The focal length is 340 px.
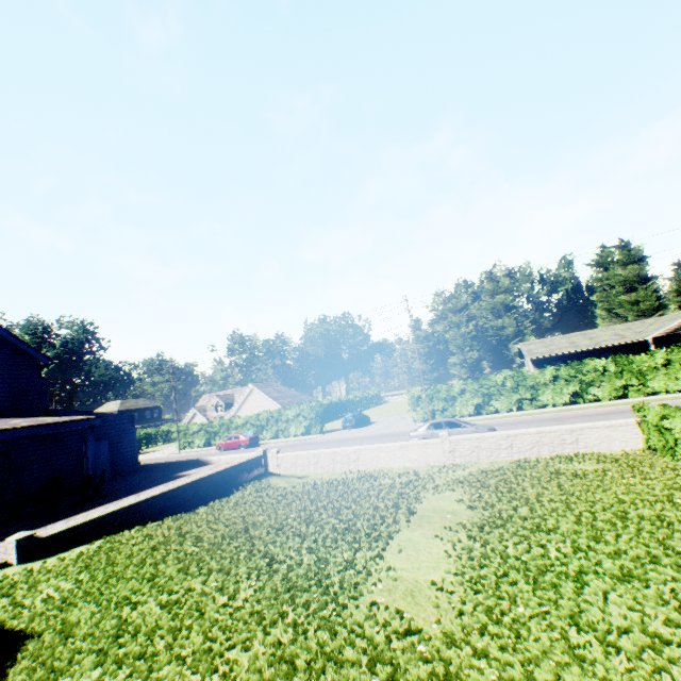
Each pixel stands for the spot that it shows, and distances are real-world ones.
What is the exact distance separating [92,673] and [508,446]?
15364 mm

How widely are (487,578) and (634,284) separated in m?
87.5

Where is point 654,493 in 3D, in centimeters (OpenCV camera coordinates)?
(701, 341, 759)

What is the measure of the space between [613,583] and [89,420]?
18.4 meters

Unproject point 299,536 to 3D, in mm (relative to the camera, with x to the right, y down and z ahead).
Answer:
(-900, 4311, 7477)

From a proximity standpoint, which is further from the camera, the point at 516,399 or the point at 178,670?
the point at 516,399

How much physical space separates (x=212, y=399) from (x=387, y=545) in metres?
60.5

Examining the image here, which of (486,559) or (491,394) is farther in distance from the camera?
(491,394)

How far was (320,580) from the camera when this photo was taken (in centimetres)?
543

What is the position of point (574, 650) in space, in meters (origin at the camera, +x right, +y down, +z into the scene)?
(2.33, 3.10, 3.40)

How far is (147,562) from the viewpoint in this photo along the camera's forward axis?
24.3 feet

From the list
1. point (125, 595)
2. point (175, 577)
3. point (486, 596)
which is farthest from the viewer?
point (175, 577)

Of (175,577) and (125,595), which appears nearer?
(125,595)

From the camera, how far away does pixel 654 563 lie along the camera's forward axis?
15.5ft

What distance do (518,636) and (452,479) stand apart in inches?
377

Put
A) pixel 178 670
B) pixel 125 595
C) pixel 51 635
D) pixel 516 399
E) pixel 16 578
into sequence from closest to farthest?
pixel 178 670 < pixel 51 635 < pixel 125 595 < pixel 16 578 < pixel 516 399

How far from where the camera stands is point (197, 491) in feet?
45.1

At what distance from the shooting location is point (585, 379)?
27.6 metres

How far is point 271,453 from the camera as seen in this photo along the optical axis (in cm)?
2039

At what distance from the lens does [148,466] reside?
21.2 metres

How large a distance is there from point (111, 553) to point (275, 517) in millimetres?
3943

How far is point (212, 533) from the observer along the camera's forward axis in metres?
8.82

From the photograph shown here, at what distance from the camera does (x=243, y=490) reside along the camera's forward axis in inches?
566
